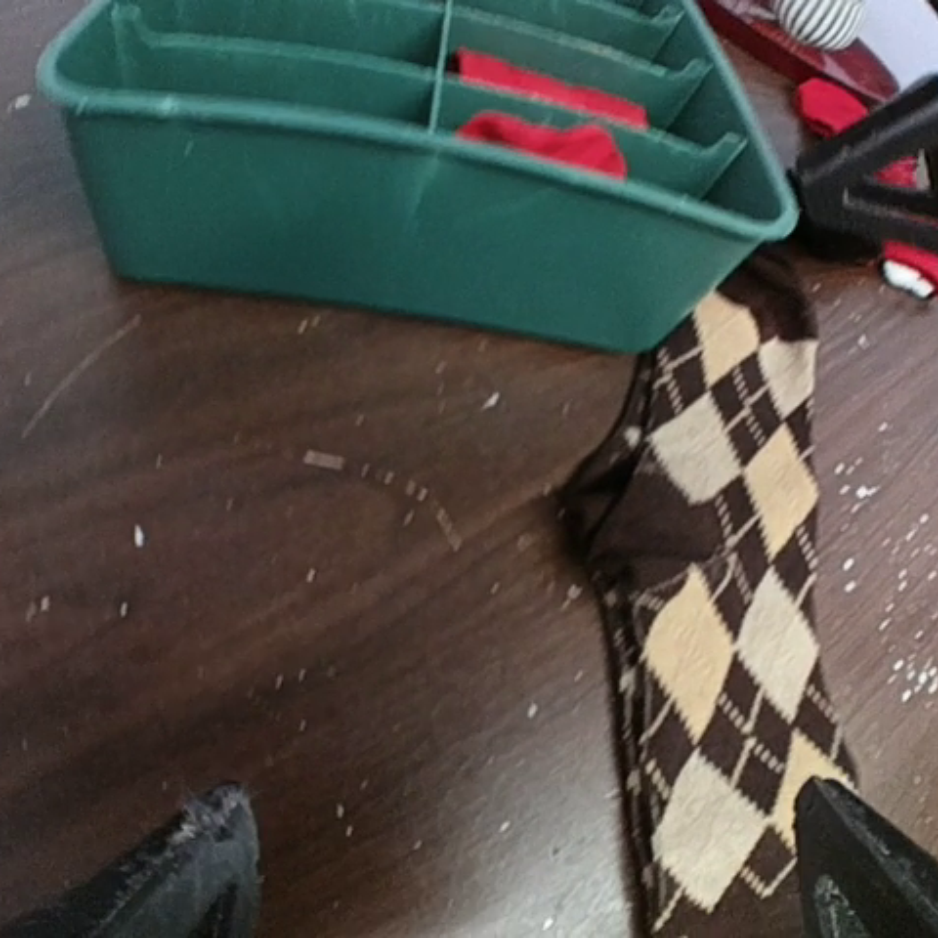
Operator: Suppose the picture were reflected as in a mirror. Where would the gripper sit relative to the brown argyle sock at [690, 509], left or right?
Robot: Right
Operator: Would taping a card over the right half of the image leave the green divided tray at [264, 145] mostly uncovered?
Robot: Yes
